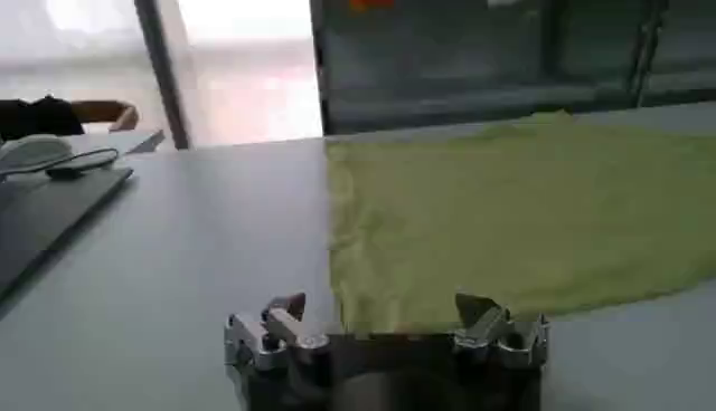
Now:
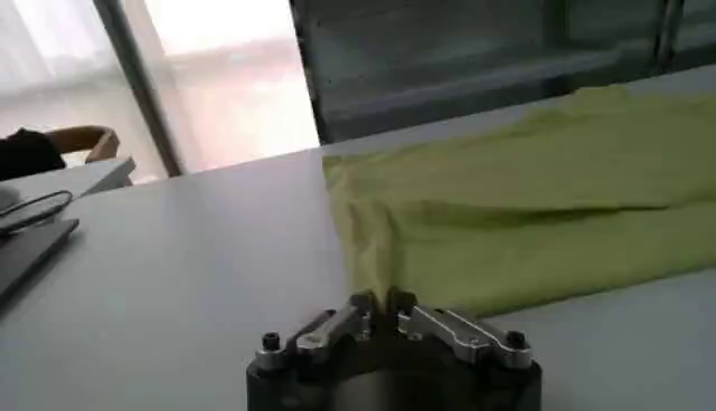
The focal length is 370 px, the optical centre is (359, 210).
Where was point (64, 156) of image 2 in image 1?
[84, 126]
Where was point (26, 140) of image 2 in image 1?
[51, 106]
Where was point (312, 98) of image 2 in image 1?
[322, 97]
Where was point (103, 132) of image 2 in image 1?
[125, 107]
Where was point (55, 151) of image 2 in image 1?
[77, 120]
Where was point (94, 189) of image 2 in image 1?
[135, 150]
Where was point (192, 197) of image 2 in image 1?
[222, 162]
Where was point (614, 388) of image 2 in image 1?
[491, 274]
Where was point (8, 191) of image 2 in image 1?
[63, 143]
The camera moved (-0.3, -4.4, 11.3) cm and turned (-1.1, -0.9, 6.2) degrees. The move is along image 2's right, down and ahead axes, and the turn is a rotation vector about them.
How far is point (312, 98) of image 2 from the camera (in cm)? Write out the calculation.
Same point in image 1: (322, 97)
Lens distortion: small
Without the rotation = (322, 97) rotated by (1.1, 0.9, -6.2) degrees = (315, 94)
Disparity in y = 94 - 98 = -4 px, too small to triangulate
Depth ≈ 92.7 cm
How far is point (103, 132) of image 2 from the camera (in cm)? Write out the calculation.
Same point in image 1: (125, 107)
Lens distortion: small
Without the rotation = (125, 107) rotated by (1.1, 0.9, -6.2) degrees = (122, 126)
Disparity in x = 122 - 103 = 19 px
Pixels from centre = 122 - 359 = -237 px
Depth = (focal length · move right - pixels from centre · move ahead) / disparity = (370 · (-0.3) - (-237) · 11.3) / 19 = (-111 - (-2678.1)) / 19 = 2567.1 / 19 = 135.1 cm
